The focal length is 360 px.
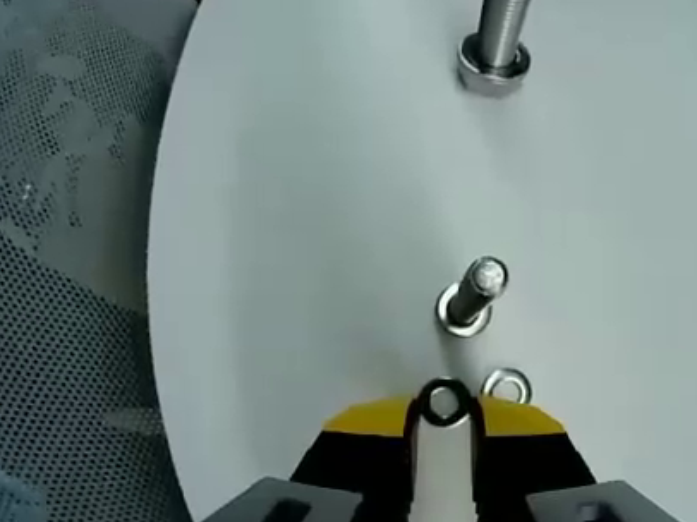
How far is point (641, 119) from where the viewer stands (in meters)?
0.137

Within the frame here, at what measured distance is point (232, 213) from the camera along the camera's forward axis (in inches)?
6.40

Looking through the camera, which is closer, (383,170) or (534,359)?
(534,359)

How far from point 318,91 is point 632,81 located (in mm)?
183

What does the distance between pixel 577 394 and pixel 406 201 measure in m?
0.105

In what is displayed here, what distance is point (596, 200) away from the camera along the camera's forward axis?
0.131 metres

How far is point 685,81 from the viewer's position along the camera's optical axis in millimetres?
137

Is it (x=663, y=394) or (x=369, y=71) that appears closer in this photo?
(x=663, y=394)

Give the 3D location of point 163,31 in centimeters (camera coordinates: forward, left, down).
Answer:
(22.2, 16.0, -17.4)

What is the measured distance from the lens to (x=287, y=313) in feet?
0.473

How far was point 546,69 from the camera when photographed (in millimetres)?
155

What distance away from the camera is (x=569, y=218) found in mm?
132

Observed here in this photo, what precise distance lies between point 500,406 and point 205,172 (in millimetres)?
166

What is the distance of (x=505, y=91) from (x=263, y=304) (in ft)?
0.485

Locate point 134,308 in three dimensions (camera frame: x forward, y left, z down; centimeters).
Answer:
(17.4, 11.9, 2.7)

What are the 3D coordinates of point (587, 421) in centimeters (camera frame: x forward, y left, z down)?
(10.8, -8.8, 6.5)

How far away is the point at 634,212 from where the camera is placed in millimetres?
126

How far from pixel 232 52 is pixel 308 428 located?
0.716ft

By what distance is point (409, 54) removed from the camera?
17.2 cm

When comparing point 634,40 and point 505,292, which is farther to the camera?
point 634,40

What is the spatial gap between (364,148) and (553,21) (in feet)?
0.509
